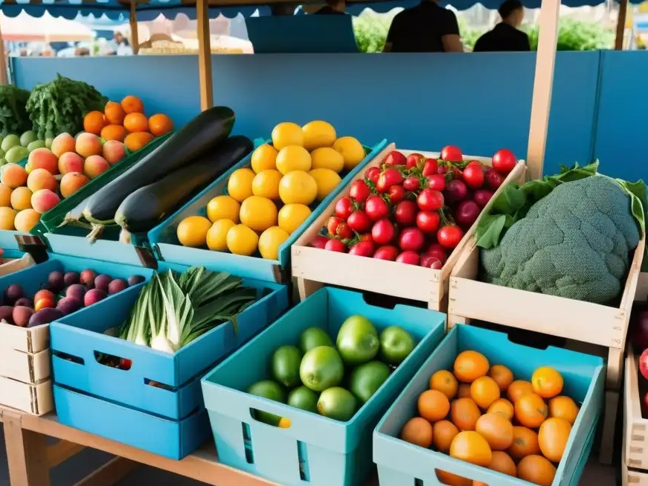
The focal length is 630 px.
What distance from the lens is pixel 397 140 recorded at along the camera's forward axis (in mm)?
4079

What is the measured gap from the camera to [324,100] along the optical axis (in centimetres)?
421

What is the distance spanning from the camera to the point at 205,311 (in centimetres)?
172

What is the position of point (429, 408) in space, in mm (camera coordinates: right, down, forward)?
(230, 360, 1377)

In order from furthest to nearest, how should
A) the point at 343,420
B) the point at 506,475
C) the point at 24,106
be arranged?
the point at 24,106
the point at 343,420
the point at 506,475

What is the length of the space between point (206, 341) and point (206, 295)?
25 cm

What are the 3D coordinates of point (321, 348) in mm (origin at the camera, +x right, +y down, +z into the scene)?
(-7, 254, 1511)

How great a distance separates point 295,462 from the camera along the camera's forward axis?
1353mm

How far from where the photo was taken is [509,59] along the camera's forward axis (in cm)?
365

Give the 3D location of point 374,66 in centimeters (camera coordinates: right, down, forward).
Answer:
(32, -112, 399)

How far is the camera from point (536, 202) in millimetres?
1916

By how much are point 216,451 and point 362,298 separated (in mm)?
578

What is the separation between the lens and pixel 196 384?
1515 millimetres

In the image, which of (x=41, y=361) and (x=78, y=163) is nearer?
(x=41, y=361)

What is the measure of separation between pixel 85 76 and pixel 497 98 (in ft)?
10.6

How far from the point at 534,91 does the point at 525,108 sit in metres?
1.77

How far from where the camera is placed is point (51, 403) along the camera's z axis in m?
1.69

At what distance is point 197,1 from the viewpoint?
3.21m

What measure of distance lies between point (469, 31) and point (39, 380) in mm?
8294

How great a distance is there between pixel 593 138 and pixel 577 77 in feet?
1.22

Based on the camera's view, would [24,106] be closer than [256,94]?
Yes

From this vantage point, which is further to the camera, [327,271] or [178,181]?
[178,181]

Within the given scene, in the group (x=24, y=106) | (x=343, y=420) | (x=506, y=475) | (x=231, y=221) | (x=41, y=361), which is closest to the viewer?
(x=506, y=475)
